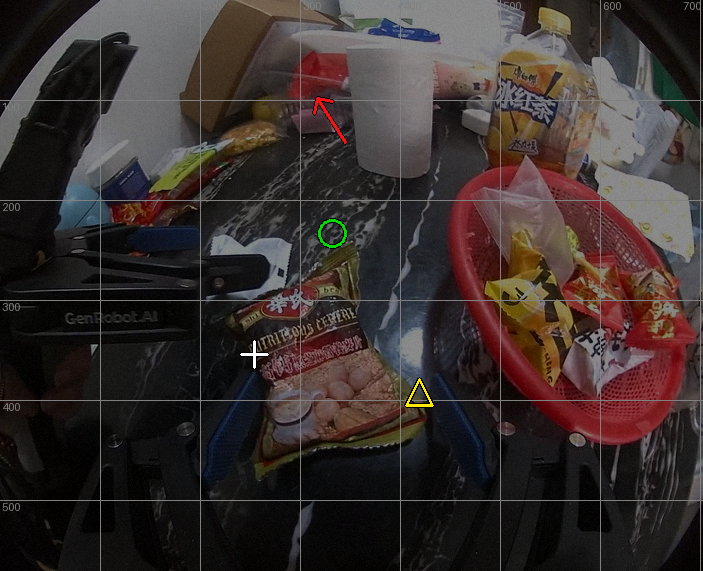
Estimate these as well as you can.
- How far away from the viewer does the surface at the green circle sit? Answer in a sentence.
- The distance from the camera to the surface at the green circle is 20.4 centimeters.
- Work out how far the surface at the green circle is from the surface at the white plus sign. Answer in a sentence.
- Between the surface at the green circle and the surface at the white plus sign, the distance is 12.5 centimeters.
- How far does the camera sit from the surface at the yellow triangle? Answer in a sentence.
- From the viewpoint of this photo, the surface at the yellow triangle is 13.2 centimeters away.
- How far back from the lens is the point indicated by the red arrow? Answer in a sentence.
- From where the picture was taken, the point indicated by the red arrow is about 29.8 centimeters away.
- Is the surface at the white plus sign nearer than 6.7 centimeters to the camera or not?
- Nope.
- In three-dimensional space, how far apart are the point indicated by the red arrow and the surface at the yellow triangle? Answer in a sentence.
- The estimated distance from the surface at the yellow triangle to the point indicated by the red arrow is 37.5 centimeters.
